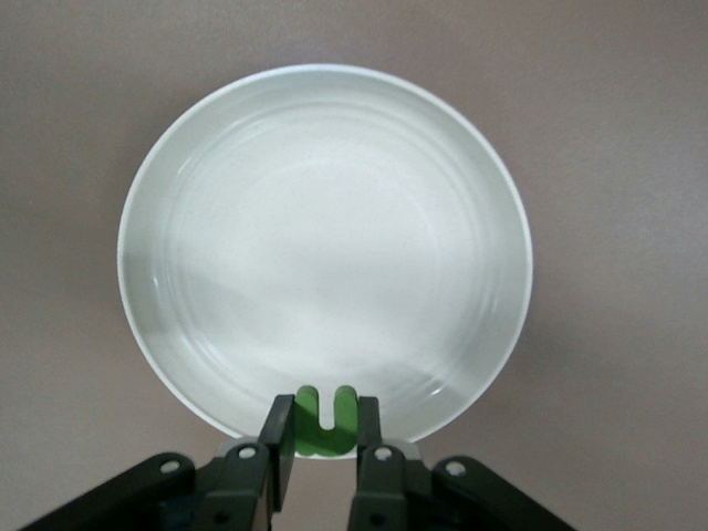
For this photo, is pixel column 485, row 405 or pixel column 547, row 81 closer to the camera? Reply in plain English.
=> Pretty sure it's pixel column 547, row 81.
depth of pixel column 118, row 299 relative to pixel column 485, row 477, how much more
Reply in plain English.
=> by 5.1 inches
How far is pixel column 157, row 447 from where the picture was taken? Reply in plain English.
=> I'd say 10.4 inches.
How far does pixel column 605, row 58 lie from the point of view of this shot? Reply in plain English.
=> It's 7.9 inches away.
